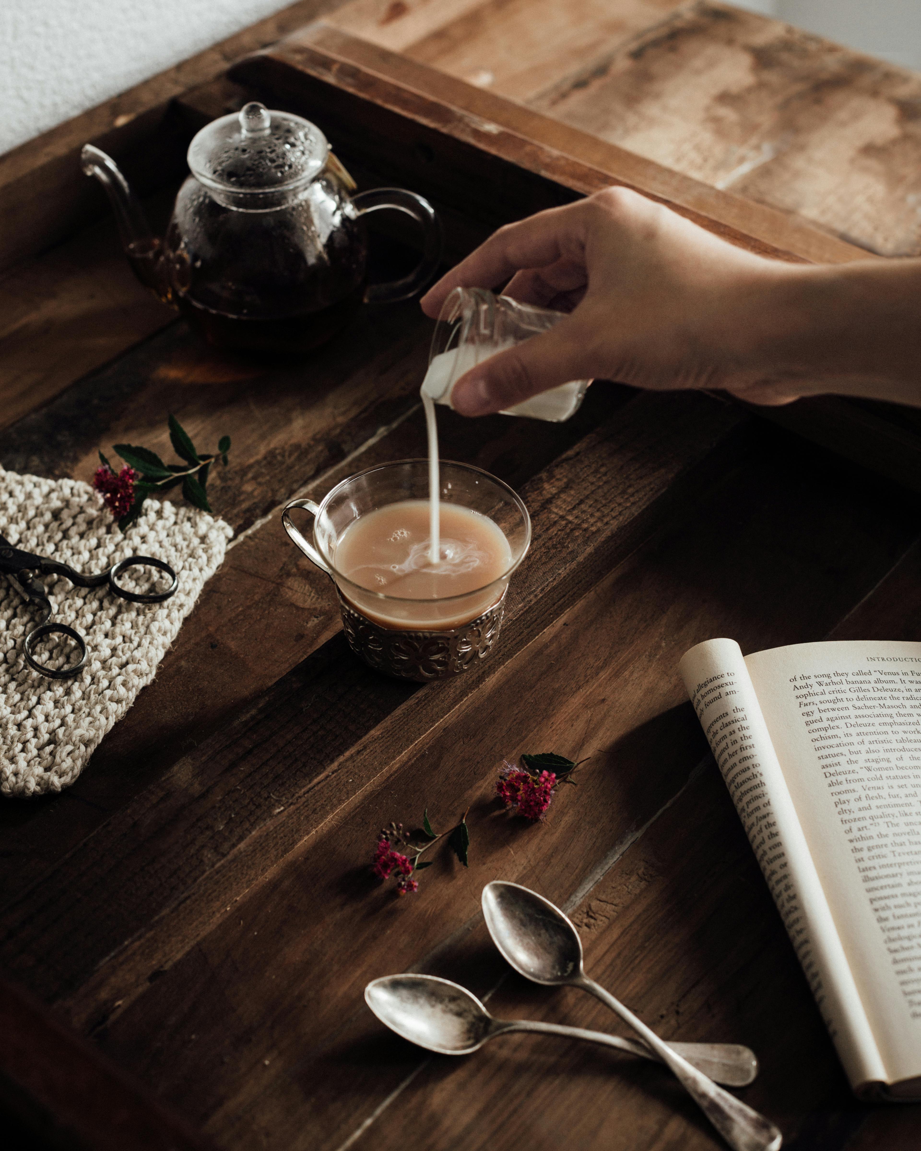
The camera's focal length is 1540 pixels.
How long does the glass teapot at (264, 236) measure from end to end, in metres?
0.170m.
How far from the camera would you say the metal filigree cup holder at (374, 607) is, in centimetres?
57.9cm.
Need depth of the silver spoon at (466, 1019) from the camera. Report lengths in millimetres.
537mm.
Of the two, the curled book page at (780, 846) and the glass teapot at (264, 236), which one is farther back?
The glass teapot.
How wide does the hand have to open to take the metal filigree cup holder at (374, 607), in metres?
0.078m.
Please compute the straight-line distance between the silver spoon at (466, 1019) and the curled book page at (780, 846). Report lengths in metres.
0.132m.
